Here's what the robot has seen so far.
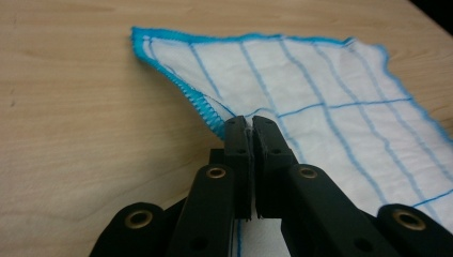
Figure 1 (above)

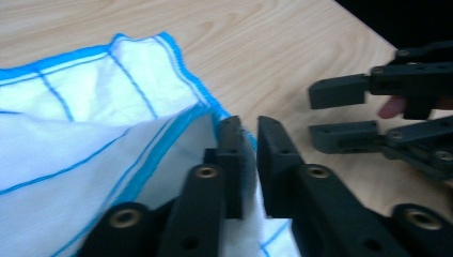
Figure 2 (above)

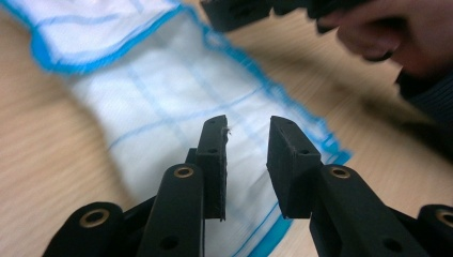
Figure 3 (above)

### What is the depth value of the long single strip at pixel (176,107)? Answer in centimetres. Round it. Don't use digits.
Sixteen centimetres

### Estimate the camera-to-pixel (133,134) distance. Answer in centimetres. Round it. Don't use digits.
Thirteen centimetres

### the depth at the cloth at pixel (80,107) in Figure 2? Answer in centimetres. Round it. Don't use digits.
Fifteen centimetres

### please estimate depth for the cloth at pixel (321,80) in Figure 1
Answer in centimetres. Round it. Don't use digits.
Twenty-two centimetres

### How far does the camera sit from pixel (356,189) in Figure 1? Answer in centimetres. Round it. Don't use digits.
Sixteen centimetres

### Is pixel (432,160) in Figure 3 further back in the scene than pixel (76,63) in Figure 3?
Yes

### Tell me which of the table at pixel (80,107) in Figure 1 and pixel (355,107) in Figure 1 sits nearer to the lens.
The table at pixel (80,107) in Figure 1

